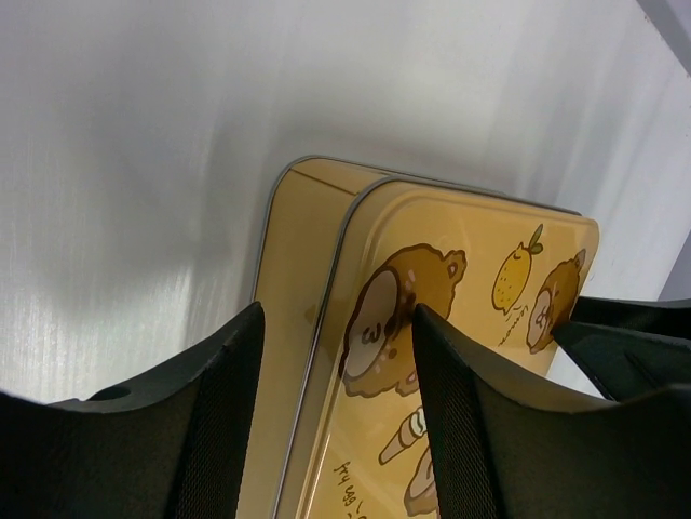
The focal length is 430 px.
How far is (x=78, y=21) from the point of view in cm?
11.4

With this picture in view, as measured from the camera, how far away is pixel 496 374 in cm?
8.5

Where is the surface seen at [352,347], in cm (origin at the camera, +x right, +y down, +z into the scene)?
(0.2, 2.7, 13.6)

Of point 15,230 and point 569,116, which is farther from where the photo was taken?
point 569,116

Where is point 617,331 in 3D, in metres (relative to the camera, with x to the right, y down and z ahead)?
(0.144, 0.037, 0.223)

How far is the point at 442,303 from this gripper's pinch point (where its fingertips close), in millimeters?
41

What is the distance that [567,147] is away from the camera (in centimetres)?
29.9

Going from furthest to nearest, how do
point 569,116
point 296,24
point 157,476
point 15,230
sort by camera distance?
point 569,116, point 296,24, point 15,230, point 157,476

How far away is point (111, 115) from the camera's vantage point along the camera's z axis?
0.415 ft

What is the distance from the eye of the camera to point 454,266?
15.6 centimetres

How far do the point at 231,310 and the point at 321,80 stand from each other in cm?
9.9

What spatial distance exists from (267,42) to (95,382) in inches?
5.34

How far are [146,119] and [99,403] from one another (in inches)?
3.90

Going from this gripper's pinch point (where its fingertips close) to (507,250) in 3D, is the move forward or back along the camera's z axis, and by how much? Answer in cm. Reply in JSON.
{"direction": "forward", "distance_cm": 2.8}

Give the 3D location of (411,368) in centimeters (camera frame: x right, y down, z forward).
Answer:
(2.5, 4.1, 16.4)

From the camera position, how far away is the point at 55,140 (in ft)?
0.395

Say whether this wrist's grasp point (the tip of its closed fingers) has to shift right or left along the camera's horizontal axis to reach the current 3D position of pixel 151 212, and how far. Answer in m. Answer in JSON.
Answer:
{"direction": "left", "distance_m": 0.063}

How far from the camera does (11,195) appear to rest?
0.119m

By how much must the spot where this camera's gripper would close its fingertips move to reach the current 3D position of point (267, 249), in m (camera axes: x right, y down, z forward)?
(-0.028, -0.023, 0.018)

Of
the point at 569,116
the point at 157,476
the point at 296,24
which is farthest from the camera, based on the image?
the point at 569,116

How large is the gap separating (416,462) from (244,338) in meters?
0.122

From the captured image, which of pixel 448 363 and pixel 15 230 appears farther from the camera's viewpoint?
pixel 15 230

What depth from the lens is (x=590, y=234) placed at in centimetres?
22.6

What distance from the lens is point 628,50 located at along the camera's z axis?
1.004ft

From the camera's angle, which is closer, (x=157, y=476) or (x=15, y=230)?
(x=157, y=476)

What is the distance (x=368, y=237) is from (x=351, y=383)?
52mm

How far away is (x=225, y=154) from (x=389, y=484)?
0.156m
